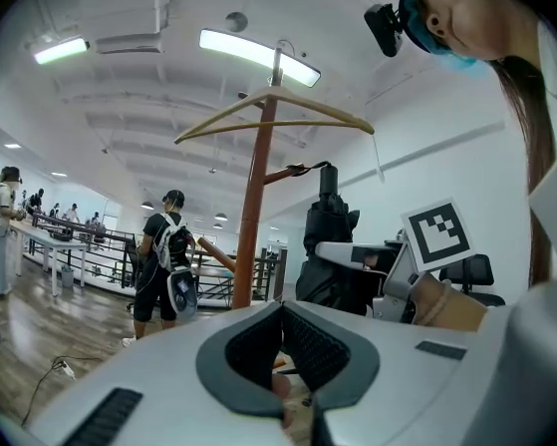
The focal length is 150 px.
pixel (210, 201) range from camera: 4.68 meters
pixel (320, 145) range from camera: 2.43 meters
pixel (302, 140) depth (from camera): 2.72 meters
3D dist pixel (210, 201) to pixel (320, 145): 3.76 meters
depth of pixel (305, 113): 2.21 meters
pixel (148, 174) distance from viewpoint: 3.56 meters
